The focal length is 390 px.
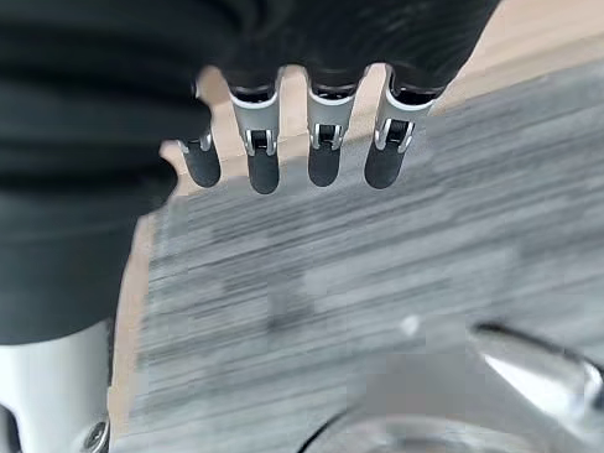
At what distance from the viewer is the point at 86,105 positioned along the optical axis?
0.145 feet

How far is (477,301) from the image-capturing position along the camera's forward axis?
1.992 feet

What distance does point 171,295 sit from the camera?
659 mm

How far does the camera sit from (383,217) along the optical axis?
0.663 metres

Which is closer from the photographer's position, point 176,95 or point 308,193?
point 176,95

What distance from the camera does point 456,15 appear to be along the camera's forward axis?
73mm

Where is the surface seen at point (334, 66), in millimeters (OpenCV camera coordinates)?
(6, -31, 83)

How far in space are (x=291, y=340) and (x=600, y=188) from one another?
0.504 m

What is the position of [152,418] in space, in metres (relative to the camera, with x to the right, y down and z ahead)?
(-0.246, 0.318, 0.593)

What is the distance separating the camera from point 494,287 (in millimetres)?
612

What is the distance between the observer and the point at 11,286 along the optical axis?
0.045 m

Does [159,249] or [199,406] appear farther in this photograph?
[159,249]

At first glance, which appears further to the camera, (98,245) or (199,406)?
(199,406)

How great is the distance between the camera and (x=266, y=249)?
66.7 centimetres

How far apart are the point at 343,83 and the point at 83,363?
10.4 centimetres

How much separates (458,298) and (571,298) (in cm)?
14.5

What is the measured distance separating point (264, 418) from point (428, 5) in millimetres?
614

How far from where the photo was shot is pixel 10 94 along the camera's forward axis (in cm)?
3.9

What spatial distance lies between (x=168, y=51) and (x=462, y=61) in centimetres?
7.4

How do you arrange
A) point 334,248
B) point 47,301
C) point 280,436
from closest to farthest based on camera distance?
point 47,301 → point 280,436 → point 334,248

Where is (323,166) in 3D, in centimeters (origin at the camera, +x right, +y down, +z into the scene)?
(0.9, -2.8, 19.1)

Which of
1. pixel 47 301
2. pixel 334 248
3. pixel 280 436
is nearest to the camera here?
pixel 47 301

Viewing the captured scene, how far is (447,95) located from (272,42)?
2.247ft
